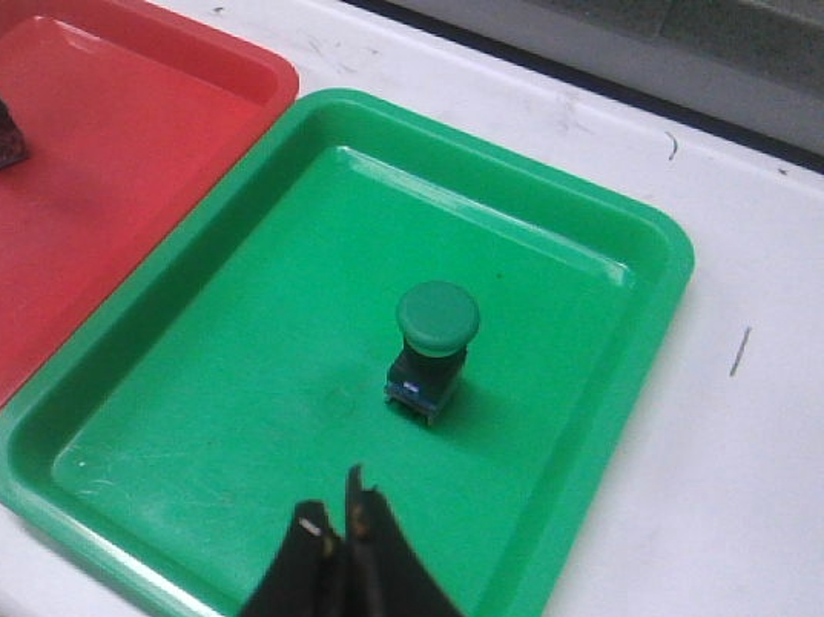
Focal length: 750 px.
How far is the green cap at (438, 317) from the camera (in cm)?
35.6
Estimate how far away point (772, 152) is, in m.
0.513
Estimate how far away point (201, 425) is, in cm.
39.1
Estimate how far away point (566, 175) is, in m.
0.455
